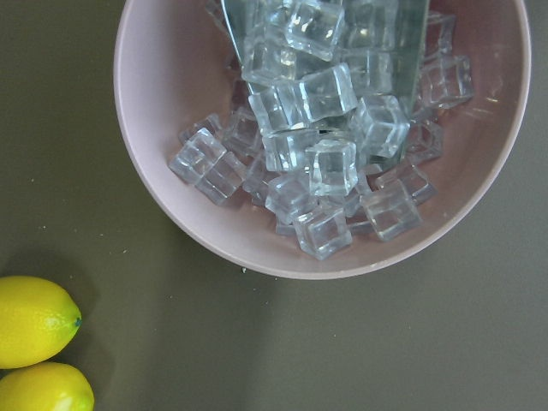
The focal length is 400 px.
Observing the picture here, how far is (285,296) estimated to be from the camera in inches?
12.00

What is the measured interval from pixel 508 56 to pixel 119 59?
192 millimetres

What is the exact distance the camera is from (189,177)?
236 mm

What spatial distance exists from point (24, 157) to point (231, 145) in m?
0.20

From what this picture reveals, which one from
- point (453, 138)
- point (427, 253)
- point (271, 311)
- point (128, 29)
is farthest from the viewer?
point (271, 311)

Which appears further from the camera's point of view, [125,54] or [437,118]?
[437,118]

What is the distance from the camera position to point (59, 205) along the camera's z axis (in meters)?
0.33

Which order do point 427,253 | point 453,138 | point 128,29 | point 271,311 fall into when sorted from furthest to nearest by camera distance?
1. point 271,311
2. point 427,253
3. point 453,138
4. point 128,29

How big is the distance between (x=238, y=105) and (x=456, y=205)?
0.15 meters

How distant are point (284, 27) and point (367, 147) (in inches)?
2.87

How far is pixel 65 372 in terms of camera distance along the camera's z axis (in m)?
0.31

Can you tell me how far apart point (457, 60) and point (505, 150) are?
0.07 meters

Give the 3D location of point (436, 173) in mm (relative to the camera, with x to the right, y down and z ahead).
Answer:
(94, -18, 231)

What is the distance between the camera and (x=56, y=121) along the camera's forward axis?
320 mm

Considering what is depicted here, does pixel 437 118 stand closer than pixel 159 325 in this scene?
Yes

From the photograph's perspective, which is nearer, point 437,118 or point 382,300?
point 437,118

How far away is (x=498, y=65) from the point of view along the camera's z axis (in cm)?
19.6

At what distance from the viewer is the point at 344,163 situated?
198mm

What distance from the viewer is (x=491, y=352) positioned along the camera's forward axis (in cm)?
28.5

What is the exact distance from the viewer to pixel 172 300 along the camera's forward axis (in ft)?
1.05

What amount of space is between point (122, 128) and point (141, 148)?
0.047 ft

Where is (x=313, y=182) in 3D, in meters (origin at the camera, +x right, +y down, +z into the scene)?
(0.020, -0.011, 0.205)

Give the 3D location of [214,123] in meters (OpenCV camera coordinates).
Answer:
(-0.039, -0.052, 0.257)
